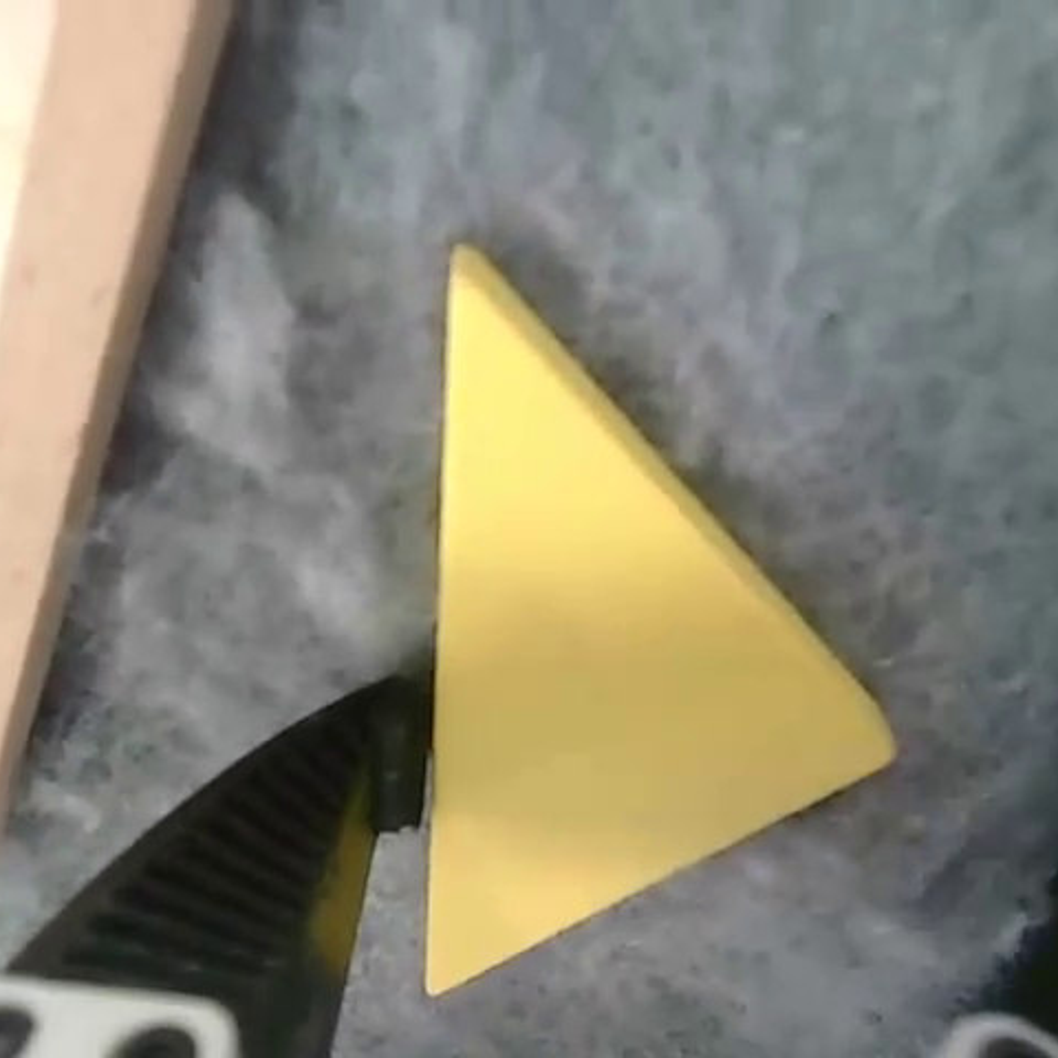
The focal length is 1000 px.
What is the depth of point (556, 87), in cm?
8.4
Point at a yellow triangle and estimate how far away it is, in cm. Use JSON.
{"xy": [640, 704], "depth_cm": 10.5}
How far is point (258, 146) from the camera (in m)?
0.09
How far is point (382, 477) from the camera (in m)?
0.10
